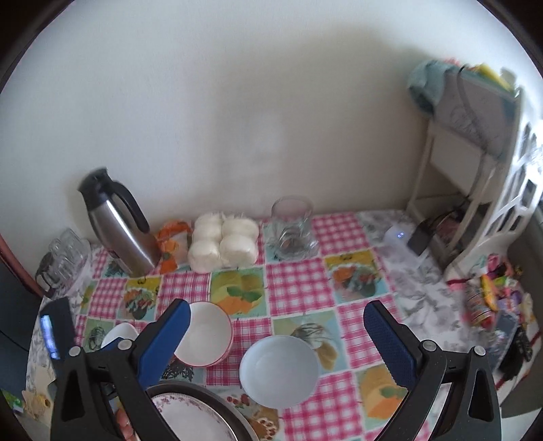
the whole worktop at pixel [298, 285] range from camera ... 40.9 centimeters
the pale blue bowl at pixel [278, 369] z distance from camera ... 27.8 centimeters
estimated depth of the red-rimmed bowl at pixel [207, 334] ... 34.1 centimeters
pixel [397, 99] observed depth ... 35.9 centimeters
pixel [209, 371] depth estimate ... 29.9 centimeters
